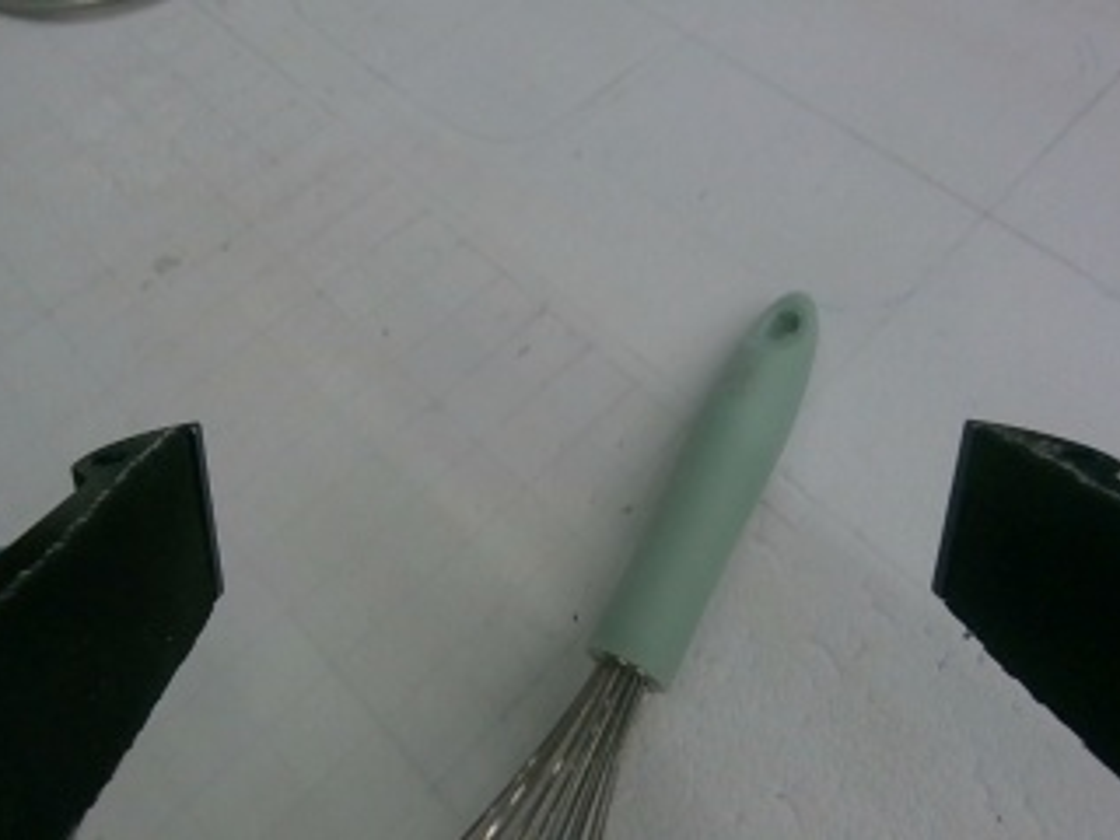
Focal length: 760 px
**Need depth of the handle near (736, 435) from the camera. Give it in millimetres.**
Close to 200 millimetres.

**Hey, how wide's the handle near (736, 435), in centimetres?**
I'd say 2.2 centimetres.

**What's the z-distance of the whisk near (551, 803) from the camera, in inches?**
It's about 7.1 inches away.

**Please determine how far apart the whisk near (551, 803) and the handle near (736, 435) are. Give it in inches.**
Just about 4.0 inches.

